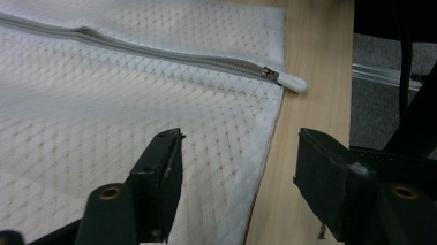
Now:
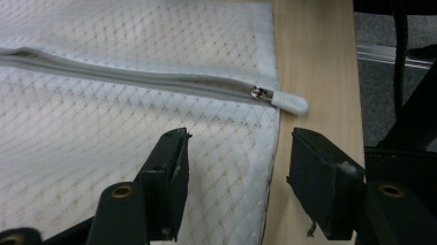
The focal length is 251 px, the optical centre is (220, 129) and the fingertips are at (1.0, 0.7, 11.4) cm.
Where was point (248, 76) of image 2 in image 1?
[260, 61]
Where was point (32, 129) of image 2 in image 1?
[85, 88]
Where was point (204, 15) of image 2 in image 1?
[228, 14]
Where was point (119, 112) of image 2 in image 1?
[154, 80]
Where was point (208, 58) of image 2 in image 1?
[228, 47]
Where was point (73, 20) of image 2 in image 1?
[122, 10]
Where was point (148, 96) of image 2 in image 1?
[178, 69]
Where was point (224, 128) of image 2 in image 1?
[237, 98]
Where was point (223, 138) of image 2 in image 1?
[236, 104]
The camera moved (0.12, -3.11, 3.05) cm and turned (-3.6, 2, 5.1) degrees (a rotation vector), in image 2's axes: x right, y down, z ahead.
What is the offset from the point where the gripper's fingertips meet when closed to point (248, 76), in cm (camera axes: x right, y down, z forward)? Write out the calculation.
In image 1: (260, 61)
Lens distortion: small
Corrected for the turn = (260, 61) rotated by (3.6, -2, -5.1) degrees = (245, 41)
Parallax in y = 41 - 76 = -35 px
Pixels from centre = 41 - 129 = -88 px
Depth = (focal length * move down - pixels from centre * move ahead) / parallax = (251 * (-3.11) - (-88) * 3.05) / (-35) = (-780.61 - (-268.4)) / (-35) = -512.21 / (-35) = 14.6 cm
Right of the camera = (x - centre x) * depth / focal length = (248 - 220) * 14.6 / 251 = 1.6 cm
Down from the camera = (y - centre y) * depth / focal length = (76 - 129) * 14.6 / 251 = -3.1 cm
Offset = (right, down, depth) - fingertips = (1.6, -3.1, 14.6) - (1.0, 0.7, 11.4) = (0.6, -3.8, 3.2) cm
Is that point where the fingertips would close? no
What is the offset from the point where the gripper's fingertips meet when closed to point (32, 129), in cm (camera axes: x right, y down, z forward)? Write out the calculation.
In image 1: (85, 88)
Lens distortion: small
Corrected for the turn = (85, 88) rotated by (3.6, -2, -5.1) degrees = (68, 84)
Parallax in y = 84 - 129 = -45 px
Pixels from centre = 84 - 129 = -45 px
Depth = (focal length * move down - pixels from centre * move ahead) / parallax = (251 * (-3.11) - (-45) * 3.05) / (-45) = (-780.61 - (-137.25)) / (-45) = -643.36 / (-45) = 14.3 cm
Right of the camera = (x - centre x) * depth / focal length = (32 - 220) * 14.3 / 251 = -10.7 cm
Down from the camera = (y - centre y) * depth / focal length = (129 - 129) * 14.3 / 251 = 0.0 cm
Offset = (right, down, depth) - fingertips = (-10.7, 0.0, 14.3) - (1.0, 0.7, 11.4) = (-11.7, -0.7, 2.9) cm
Is that point where the fingertips would close? no
